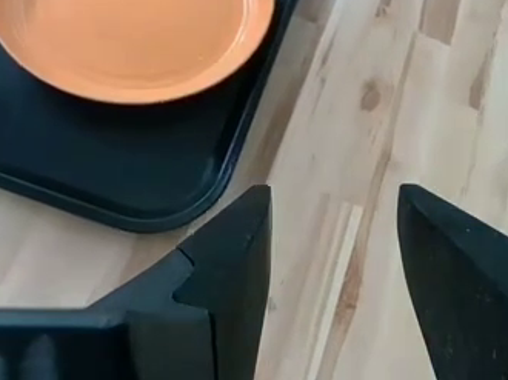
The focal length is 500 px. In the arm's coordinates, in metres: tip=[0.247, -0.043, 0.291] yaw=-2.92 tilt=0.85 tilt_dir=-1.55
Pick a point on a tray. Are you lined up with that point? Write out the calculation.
Tray: at (130, 165)
Going straight down, the gripper lands at: (223, 330)
Error right in the picture: about -0.086 m
Error up in the picture: about 0.125 m
Picture right, in the arm's axes = (cos(yaw), sin(yaw)) = (cos(-2.92), sin(-2.92)) = (-0.976, -0.220)
Picture up, in the arm's axes = (-sin(yaw), cos(yaw)) = (0.220, -0.976)
Move = error right * picture right + error up * picture up = -0.086 * (-0.976, -0.220) + 0.125 * (0.220, -0.976) = (0.111, -0.103) m
New position = tip + move = (0.247, -0.043) + (0.111, -0.103) = (0.358, -0.146) m
Length of the move = sqrt(0.111^2 + (-0.103)^2) = 0.151 m
Lined up (within 0.02 m)? 0.151 >= 0.02, so no
